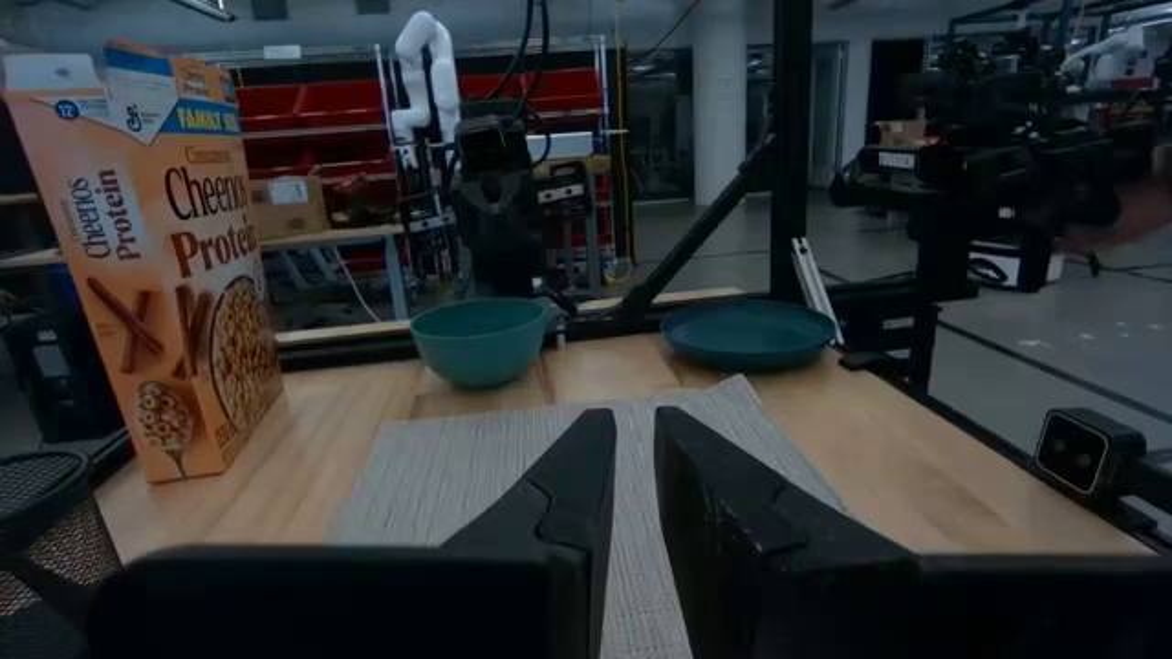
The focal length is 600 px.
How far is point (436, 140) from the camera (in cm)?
264.7
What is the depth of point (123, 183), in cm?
42.7
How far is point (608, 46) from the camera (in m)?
5.00
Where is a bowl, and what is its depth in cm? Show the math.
Location: (469, 356)
Edges: (416, 344), (541, 344)
Span in pixels = 541 - 416 = 125 px
Real span ~ 12.8 cm
Distance from the camera = focal length * real span / span in pixels = 600 * 12.8 / 125 = 61.4 cm
